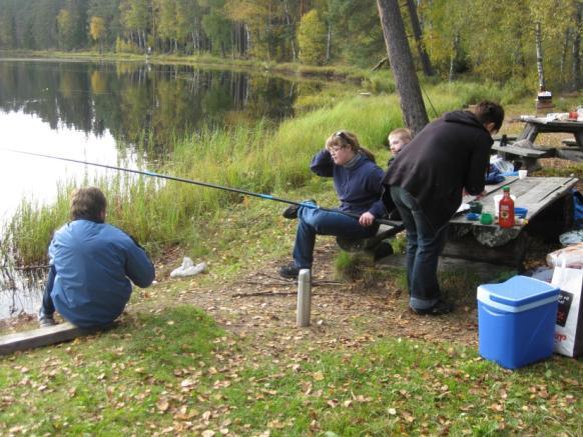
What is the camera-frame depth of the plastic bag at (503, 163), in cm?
715.2
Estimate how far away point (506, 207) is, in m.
4.531
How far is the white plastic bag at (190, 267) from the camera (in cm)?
682.4
